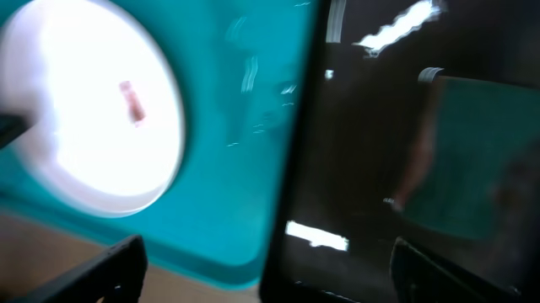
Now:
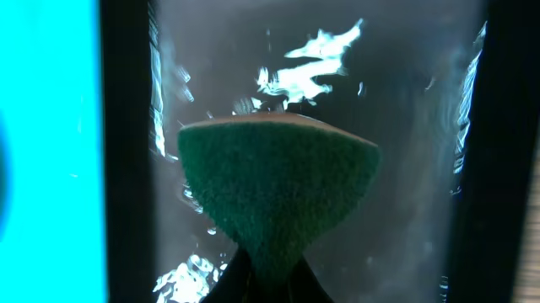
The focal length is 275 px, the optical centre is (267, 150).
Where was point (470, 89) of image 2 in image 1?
out of view
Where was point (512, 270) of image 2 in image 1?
out of view
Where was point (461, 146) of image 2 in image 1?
out of view
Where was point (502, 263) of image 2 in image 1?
out of view
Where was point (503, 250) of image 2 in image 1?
out of view
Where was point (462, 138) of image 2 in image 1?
out of view
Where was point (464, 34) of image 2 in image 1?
out of view
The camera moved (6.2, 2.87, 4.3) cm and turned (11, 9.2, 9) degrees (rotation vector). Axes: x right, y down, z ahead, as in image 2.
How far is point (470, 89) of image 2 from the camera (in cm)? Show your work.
In image 1: out of view, so can't triangulate
Estimated depth: about 14.4 cm
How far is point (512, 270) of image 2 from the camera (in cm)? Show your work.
In image 1: out of view, so can't triangulate
Estimated depth: about 15.6 cm
